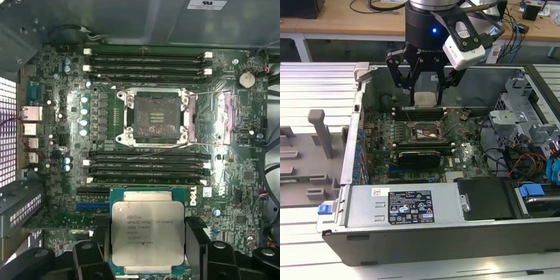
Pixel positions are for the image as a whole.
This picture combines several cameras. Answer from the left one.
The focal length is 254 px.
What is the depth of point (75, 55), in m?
0.324
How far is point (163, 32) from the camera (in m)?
0.280
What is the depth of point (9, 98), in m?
0.272
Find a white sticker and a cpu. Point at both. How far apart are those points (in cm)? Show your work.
White sticker: at (205, 4), depth ~ 21.2 cm
Cpu: at (146, 235), depth ~ 14.5 cm
Difference across the image ~ 17.5 cm
Depth difference = 21.2 - 14.5 = 6.7 cm
Straight-line distance = sqrt(difference across the image**2 + depth difference**2) = sqrt(17.5**2 + 6.7**2) = 18.7 cm
